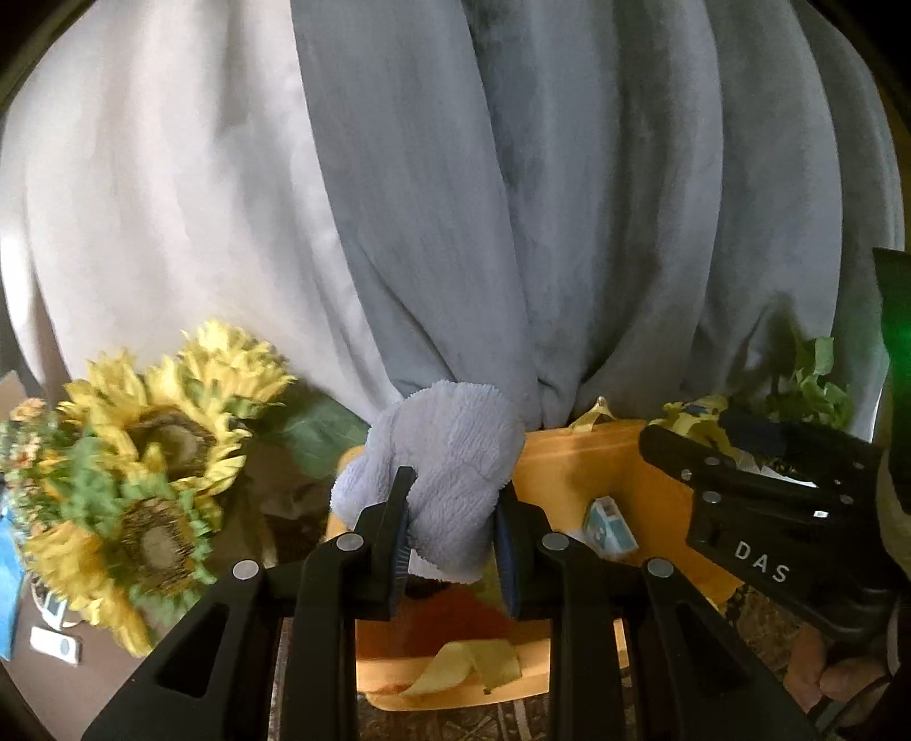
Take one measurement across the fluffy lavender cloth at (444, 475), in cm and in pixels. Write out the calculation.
True size ≈ 4.4 cm
Edge pixels: (363, 450), (498, 493)
Apparent size = √((498 − 363)² + (493 − 450)²) = 142 px
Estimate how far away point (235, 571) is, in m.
0.060
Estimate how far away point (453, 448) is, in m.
0.097
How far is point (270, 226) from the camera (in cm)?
22.5
